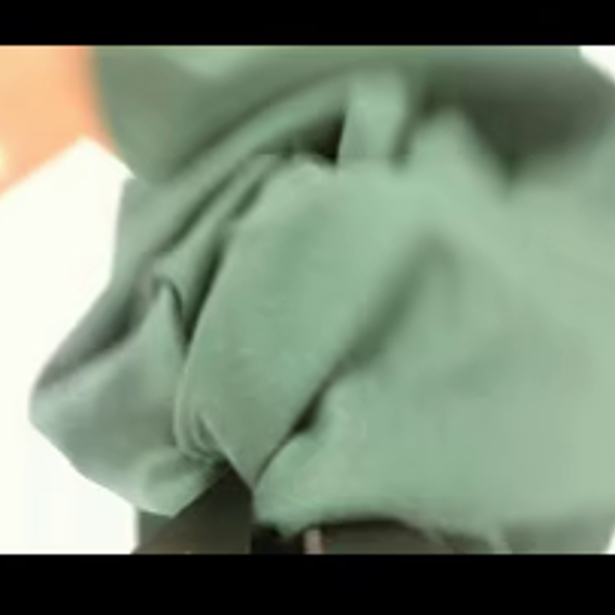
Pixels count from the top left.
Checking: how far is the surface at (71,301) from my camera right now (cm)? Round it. 35
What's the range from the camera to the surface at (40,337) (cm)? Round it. 34
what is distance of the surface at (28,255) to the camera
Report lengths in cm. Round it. 37
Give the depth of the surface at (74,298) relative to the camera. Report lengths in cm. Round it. 35
